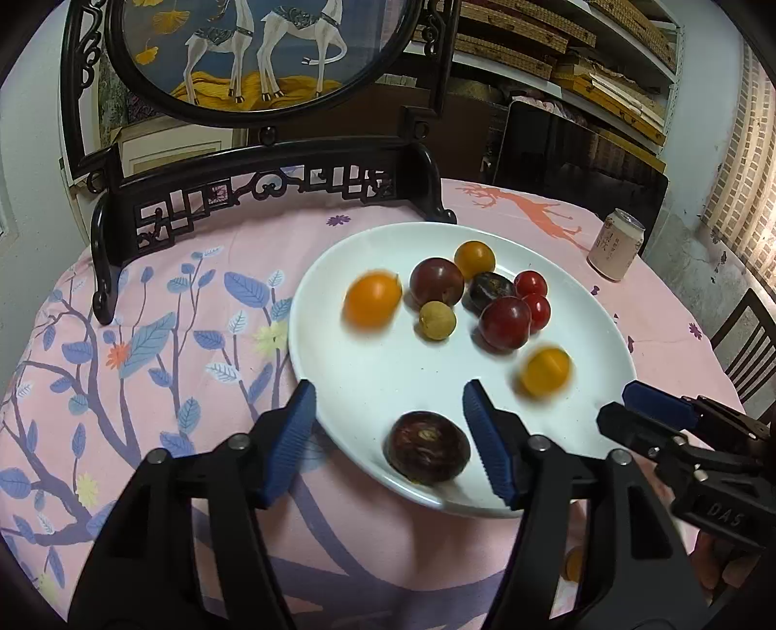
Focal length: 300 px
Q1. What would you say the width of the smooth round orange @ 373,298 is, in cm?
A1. 3.3 centimeters

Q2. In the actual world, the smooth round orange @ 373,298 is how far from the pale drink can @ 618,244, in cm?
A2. 34.3 centimeters

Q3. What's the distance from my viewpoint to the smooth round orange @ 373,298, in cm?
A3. 18.7 centimeters

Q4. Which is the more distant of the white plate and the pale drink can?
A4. The pale drink can

